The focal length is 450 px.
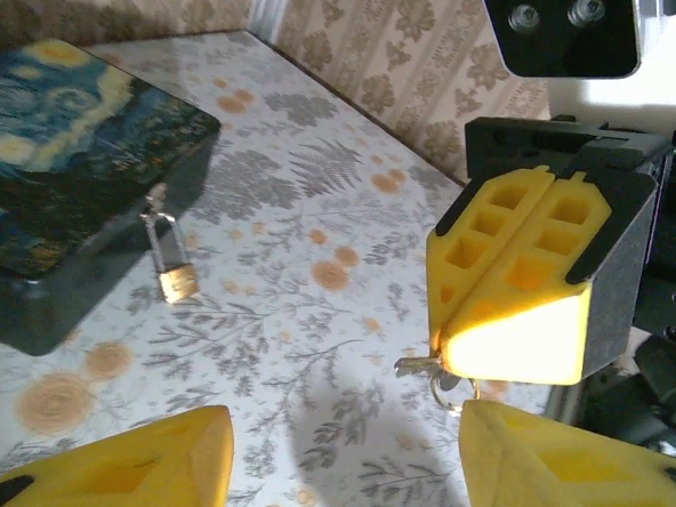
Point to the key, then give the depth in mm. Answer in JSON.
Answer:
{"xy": [419, 362], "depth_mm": 123}

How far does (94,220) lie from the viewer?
0.292 meters

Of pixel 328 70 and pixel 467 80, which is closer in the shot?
pixel 467 80

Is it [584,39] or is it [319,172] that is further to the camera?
[319,172]

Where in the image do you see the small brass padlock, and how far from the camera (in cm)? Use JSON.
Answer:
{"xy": [176, 280], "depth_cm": 36.4}

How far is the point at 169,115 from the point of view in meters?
0.400

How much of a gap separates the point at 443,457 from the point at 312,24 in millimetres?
735

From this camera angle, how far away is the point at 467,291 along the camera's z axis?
12.2 centimetres

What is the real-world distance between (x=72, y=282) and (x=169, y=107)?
0.198m

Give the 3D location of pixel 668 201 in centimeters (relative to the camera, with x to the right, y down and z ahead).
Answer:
(10.3, -1.6, 13.8)

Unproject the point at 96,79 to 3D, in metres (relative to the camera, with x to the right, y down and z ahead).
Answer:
(-0.215, -0.155, 0.395)

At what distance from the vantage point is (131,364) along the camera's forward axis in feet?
1.059

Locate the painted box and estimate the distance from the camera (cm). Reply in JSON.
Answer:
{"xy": [49, 159], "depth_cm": 31.2}

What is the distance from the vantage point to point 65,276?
0.888ft

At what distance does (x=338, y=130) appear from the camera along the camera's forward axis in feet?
2.247

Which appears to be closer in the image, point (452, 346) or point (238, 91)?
point (452, 346)

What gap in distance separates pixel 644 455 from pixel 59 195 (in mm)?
333

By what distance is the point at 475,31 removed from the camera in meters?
0.658

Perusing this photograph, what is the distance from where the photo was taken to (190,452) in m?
0.071

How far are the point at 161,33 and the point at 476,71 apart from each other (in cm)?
48.5
